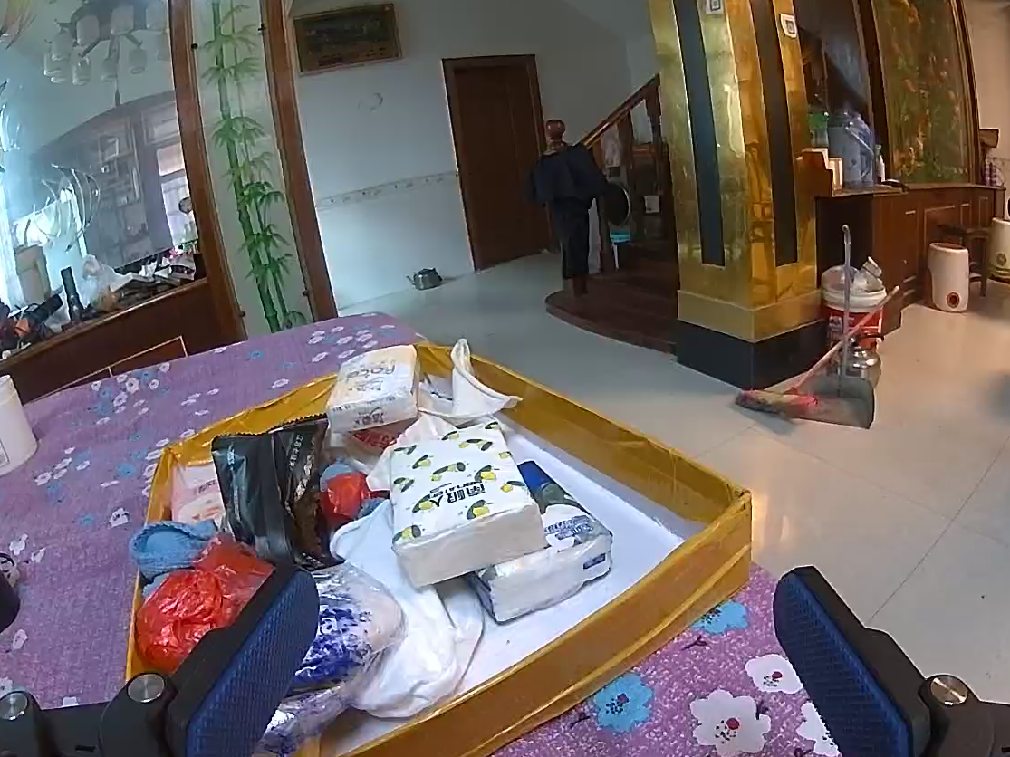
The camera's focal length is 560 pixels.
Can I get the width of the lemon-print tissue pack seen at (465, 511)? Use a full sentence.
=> The lemon-print tissue pack seen at (465, 511) is approximately 2 inches in width.
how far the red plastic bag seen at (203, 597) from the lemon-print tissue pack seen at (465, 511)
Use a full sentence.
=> Taking depth into account, the red plastic bag seen at (203, 597) and the lemon-print tissue pack seen at (465, 511) are 4 inches apart.
